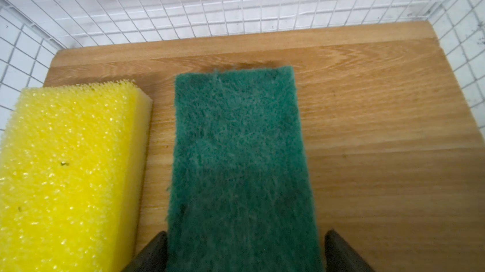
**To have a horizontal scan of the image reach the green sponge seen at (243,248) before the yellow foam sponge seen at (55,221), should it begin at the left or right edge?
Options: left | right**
right

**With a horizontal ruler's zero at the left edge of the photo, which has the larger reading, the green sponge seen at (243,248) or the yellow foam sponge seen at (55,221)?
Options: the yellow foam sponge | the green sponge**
the green sponge

